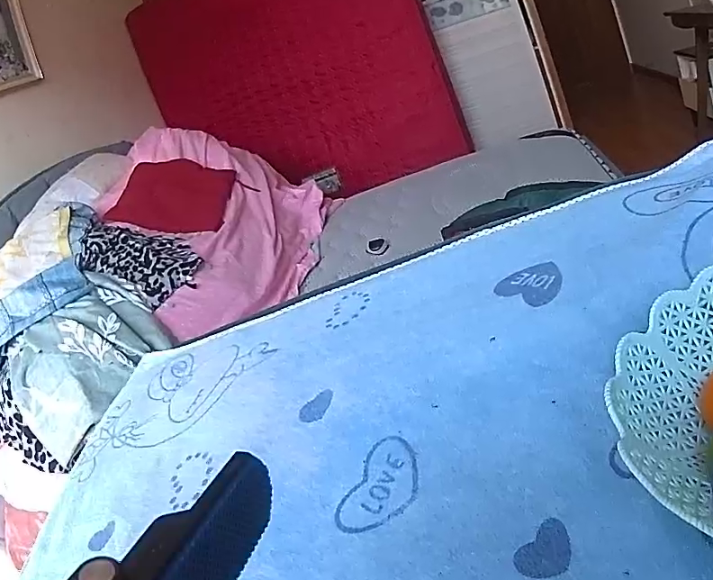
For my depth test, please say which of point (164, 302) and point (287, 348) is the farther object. point (164, 302)
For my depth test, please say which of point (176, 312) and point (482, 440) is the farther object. point (176, 312)
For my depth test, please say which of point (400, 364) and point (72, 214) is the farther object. point (72, 214)
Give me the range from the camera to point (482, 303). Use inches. 19.1
